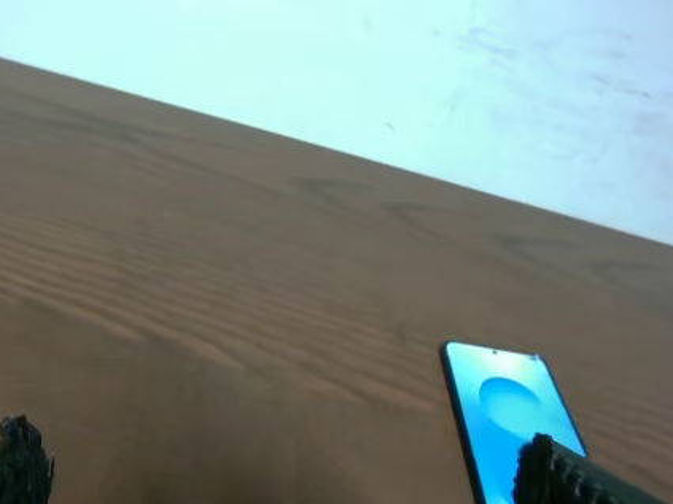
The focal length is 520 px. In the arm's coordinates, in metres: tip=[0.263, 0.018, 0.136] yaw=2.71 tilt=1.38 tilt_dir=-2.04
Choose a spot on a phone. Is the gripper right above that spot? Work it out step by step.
Phone: at (509, 407)
Where the gripper would land: below the picture
Offset right in the picture ≈ 0.170 m
Offset up in the picture ≈ 0.149 m
Picture right, in the arm's axes = (cos(yaw), sin(yaw)) = (cos(2.71), sin(2.71)) = (-0.908, 0.418)
Picture up, in the arm's axes = (-sin(yaw), cos(yaw)) = (-0.418, -0.908)
Move = offset right × picture right + offset up × picture up = 0.170 × (-0.908, 0.418) + 0.149 × (-0.418, -0.908) = (-0.217, -0.064) m
Target = tip + move = (0.263, 0.018) + (-0.217, -0.064) = (0.046, -0.046) m
Distance to move = √((-0.217)² + (-0.064)²) = 0.226 m
Lined up (within 0.02 m)? 0.226 ≥ 0.02, so no
